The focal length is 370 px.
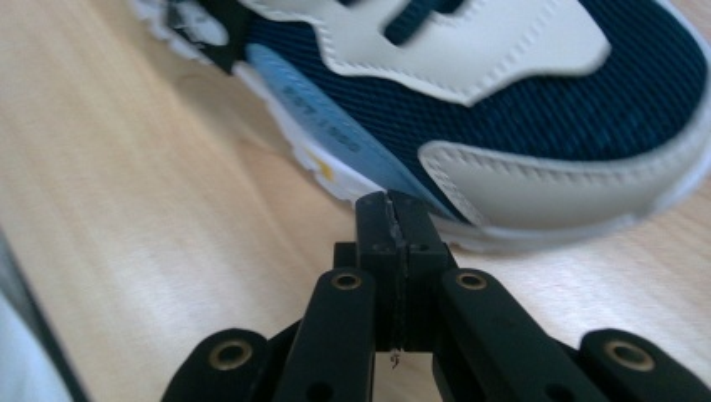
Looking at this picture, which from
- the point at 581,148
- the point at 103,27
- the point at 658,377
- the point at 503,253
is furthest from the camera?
the point at 103,27

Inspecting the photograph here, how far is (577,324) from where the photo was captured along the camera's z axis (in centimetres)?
11.2

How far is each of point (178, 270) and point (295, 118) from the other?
7.3 cm

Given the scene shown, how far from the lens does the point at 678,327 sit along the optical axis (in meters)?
0.11

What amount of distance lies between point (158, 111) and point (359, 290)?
5.16 inches

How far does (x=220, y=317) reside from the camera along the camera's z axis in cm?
13.0

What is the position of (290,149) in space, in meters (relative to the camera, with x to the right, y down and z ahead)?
(-0.024, -0.020, 0.139)

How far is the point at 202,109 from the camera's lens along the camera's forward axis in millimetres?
150

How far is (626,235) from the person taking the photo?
11.5 centimetres

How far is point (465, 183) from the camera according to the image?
0.10 m

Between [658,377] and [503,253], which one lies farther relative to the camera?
[503,253]

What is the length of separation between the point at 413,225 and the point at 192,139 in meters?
0.10

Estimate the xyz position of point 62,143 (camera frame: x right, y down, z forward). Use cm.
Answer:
(-12.7, -2.5, 15.7)

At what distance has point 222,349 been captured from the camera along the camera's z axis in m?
0.06

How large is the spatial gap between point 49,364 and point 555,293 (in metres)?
0.18

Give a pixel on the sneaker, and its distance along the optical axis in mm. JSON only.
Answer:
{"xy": [518, 101], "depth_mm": 98}

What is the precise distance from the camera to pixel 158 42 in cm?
16.1

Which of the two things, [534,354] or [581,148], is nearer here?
[534,354]
